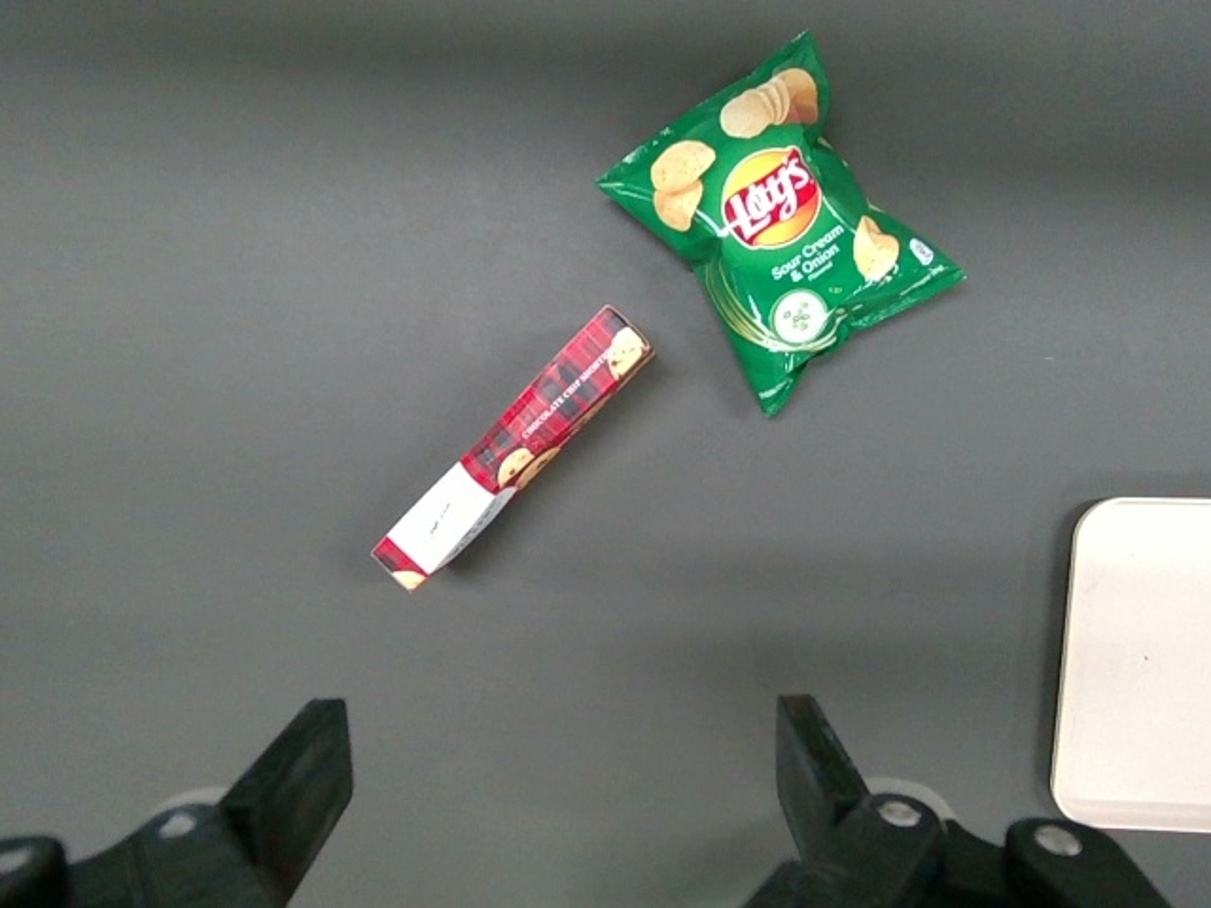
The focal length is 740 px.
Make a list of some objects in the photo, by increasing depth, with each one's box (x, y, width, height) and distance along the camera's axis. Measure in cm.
1. red cookie box: [373, 306, 280, 286], 47.7 cm
2. green chip bag: [598, 32, 367, 384], 48.8 cm
3. white tray: [1052, 499, 159, 333], 57.4 cm

